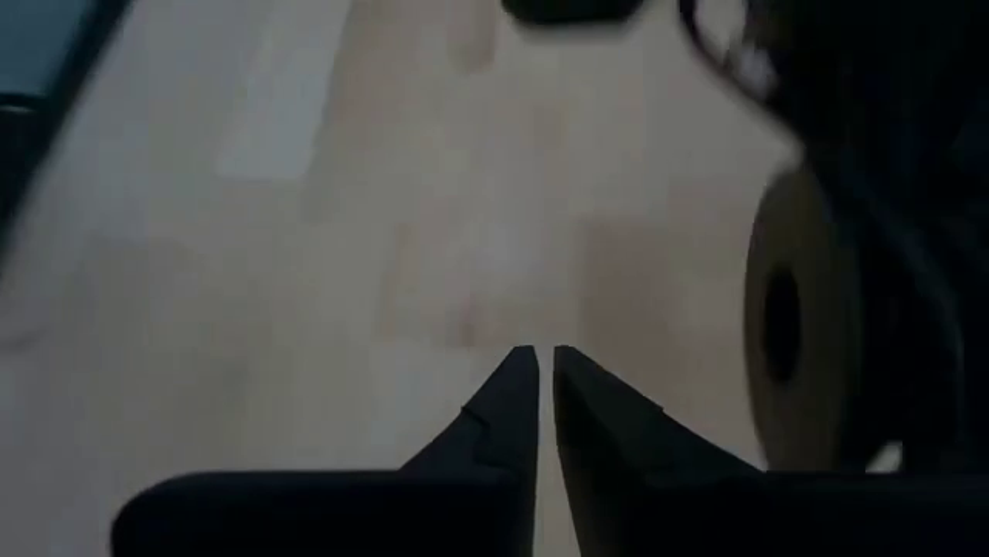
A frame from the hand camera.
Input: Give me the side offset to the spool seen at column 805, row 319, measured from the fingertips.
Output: right: 5 cm
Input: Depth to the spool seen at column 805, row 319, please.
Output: approx. 11 cm
